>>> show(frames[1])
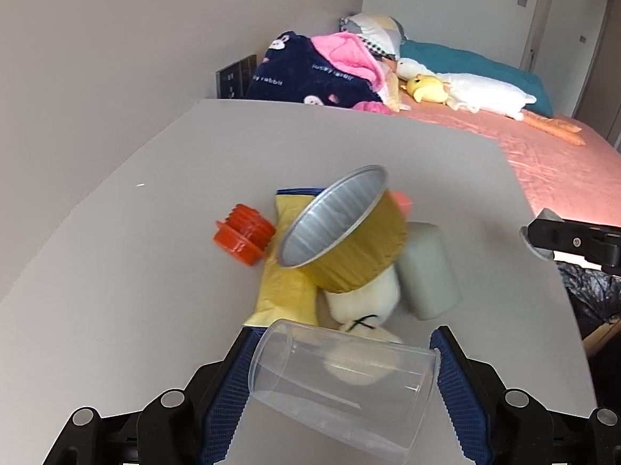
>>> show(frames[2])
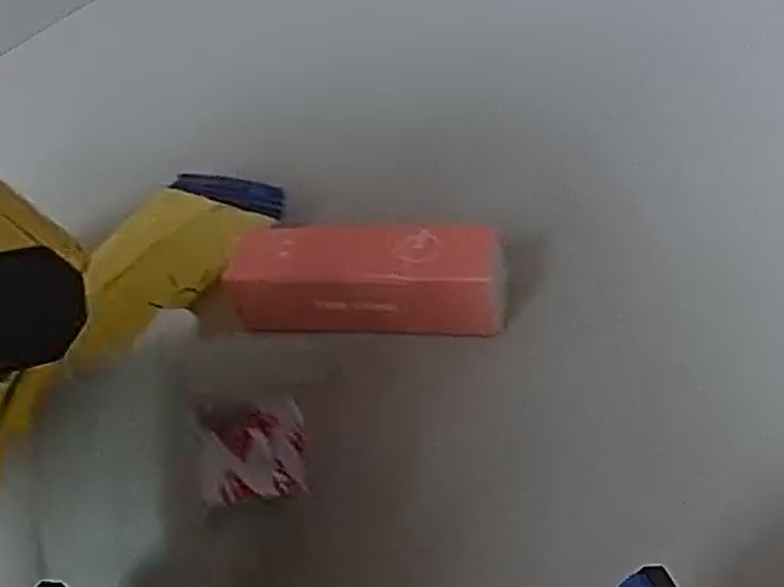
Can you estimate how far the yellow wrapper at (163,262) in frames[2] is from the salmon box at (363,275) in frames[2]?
5.5 centimeters
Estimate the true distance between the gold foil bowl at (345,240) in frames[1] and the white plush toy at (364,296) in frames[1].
4.5 centimeters
